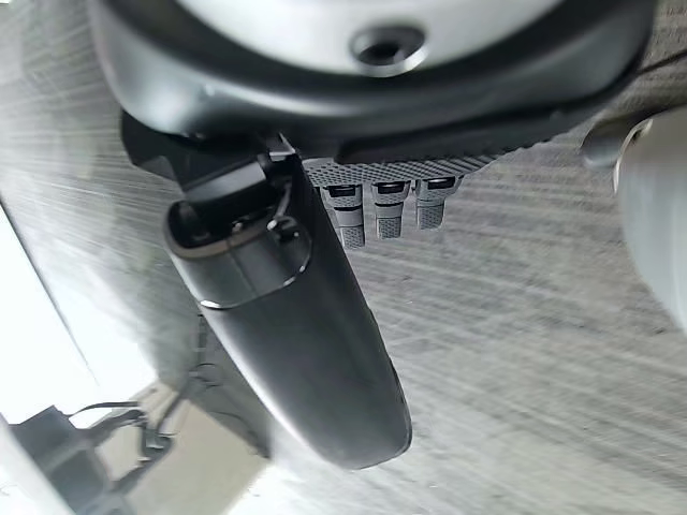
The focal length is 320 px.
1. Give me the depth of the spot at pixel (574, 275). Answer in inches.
Roughly 21.9 in from the viewpoint.
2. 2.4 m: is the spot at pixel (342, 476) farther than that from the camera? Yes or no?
No.
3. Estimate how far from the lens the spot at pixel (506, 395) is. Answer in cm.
Looks like 73.3 cm.
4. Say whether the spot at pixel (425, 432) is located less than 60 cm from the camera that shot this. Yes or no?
No.
